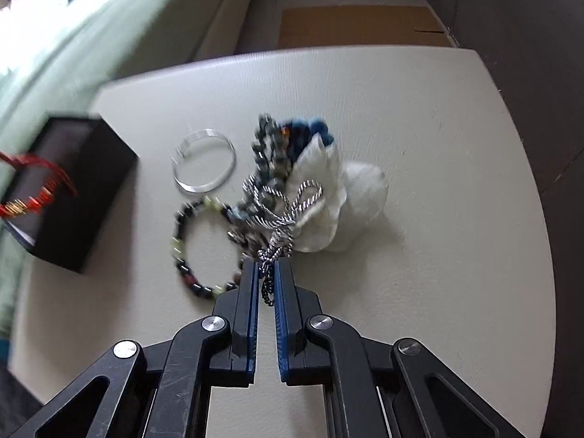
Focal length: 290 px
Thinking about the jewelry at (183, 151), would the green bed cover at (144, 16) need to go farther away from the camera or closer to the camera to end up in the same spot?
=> Closer
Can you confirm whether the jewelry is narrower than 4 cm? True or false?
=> False
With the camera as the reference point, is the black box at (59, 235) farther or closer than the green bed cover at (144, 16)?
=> Closer
